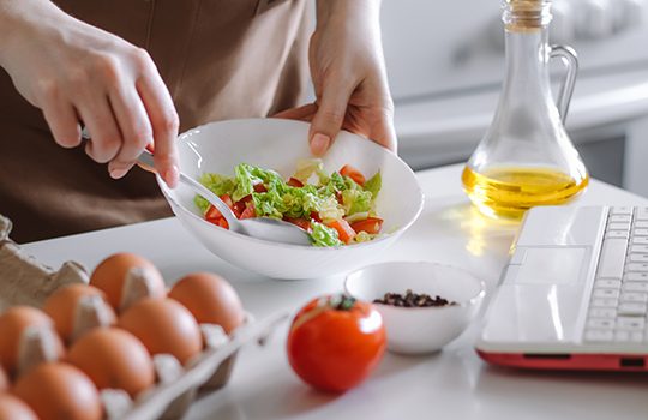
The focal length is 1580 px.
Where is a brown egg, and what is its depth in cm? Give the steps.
Pixel: (113, 360)
Edges: (75, 343), (154, 378)
Size in pixels = √((154 - 75)² + (378 - 343)²) = 86 px
Physical size ≈ 4.7 cm
Distance = focal length · physical size / size in pixels = 1580 · 4.7 / 86 = 86.3 cm
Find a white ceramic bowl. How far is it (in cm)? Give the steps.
Pixel: (283, 160)
Edges: (159, 179), (418, 215)
Size in pixels = √((418 - 159)² + (215 - 179)²) = 261 px
Physical size ≈ 20.6 cm
Distance = focal length · physical size / size in pixels = 1580 · 20.6 / 261 = 124.7 cm
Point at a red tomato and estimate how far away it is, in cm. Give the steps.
Pixel: (336, 342)
Edges: (293, 369), (379, 315)
Size in pixels = √((379 - 293)² + (369 - 315)²) = 102 px
Physical size ≈ 6.2 cm
Distance = focal length · physical size / size in pixels = 1580 · 6.2 / 102 = 96.0 cm
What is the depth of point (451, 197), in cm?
135.2
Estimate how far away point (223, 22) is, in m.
1.395
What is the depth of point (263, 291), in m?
1.127
